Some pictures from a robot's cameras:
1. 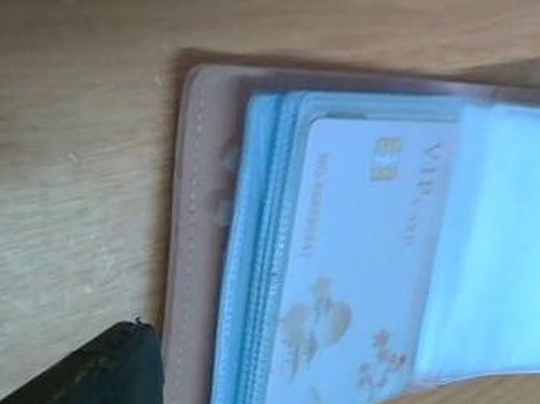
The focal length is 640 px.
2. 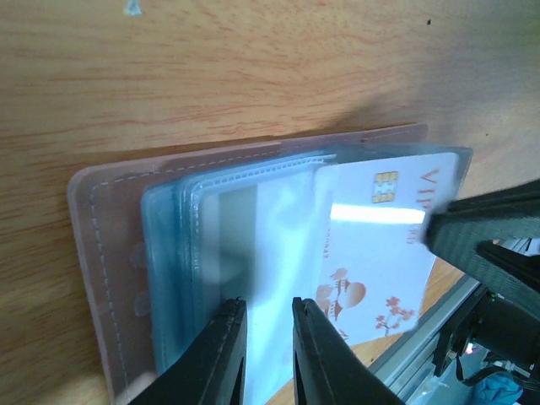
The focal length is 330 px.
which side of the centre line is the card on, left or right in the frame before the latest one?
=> Right
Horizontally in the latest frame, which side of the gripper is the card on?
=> Right
